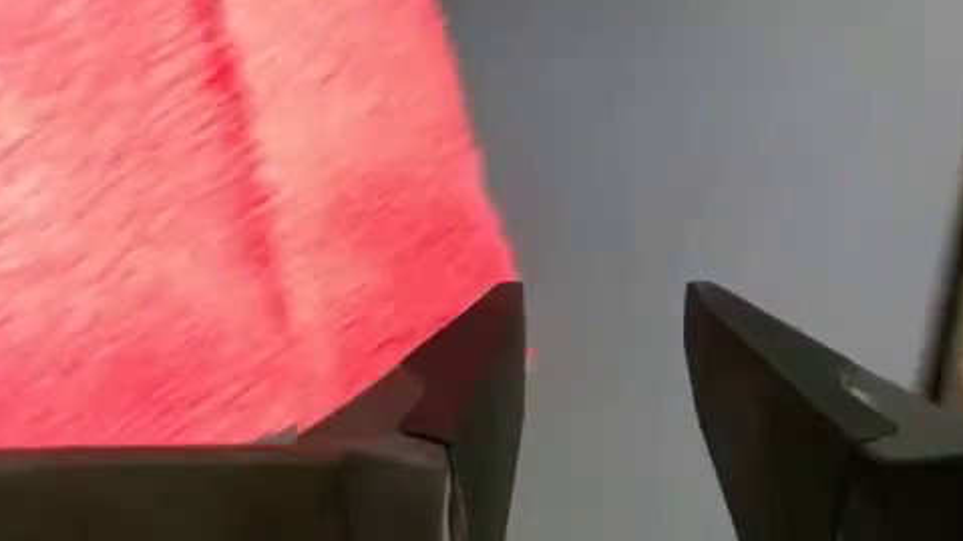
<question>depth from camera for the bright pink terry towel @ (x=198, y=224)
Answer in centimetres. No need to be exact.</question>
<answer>It's about 12 cm away.</answer>
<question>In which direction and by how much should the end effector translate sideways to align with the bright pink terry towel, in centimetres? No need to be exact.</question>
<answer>Looks like 8 cm left.</answer>
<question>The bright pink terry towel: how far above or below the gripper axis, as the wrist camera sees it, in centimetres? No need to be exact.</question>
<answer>I'd say 1 cm up.</answer>
